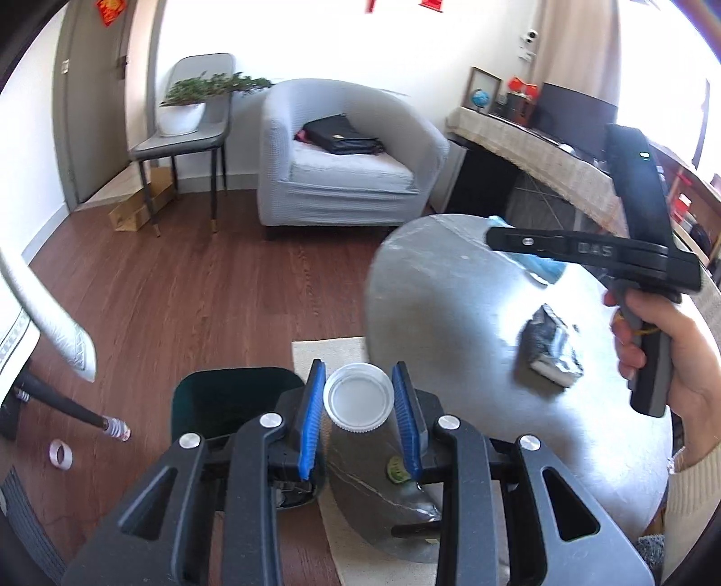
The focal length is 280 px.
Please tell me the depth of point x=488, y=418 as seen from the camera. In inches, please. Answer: approximately 6.1 in
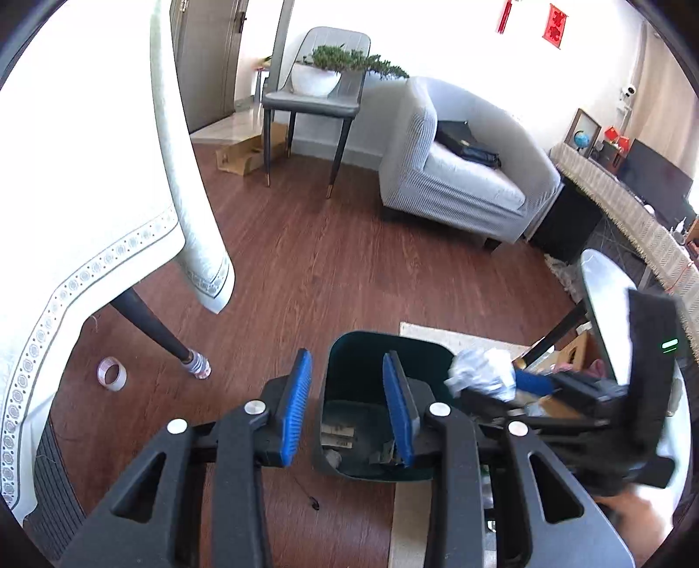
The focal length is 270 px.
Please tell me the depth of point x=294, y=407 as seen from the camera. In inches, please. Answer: approximately 3.2 in
